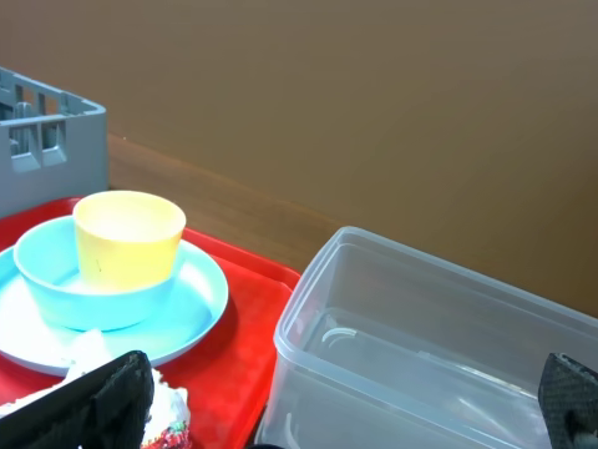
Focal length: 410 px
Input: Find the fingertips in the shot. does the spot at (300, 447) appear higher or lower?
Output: In the shot, the spot at (300, 447) appears lower than the fingertips.
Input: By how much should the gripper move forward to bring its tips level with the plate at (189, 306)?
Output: Around 22.0 centimetres forward.
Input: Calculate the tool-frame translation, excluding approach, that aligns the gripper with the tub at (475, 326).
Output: It's 12.0 centimetres right and 17.6 centimetres down in the gripper's frame.
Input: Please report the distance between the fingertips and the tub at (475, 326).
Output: Looks like 31.8 centimetres.
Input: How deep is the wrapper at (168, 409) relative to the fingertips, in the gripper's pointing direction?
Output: The wrapper at (168, 409): 8.6 centimetres.
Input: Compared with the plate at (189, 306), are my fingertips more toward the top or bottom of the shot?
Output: The fingertips are nearer the bottom of the shot than the plate at (189, 306).
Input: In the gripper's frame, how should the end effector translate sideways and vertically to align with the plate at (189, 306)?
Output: Shift 14.0 centimetres left and 14.3 centimetres down.
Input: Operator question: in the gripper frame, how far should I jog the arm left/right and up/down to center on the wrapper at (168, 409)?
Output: You'd move 9.8 centimetres left and 11.4 centimetres down.
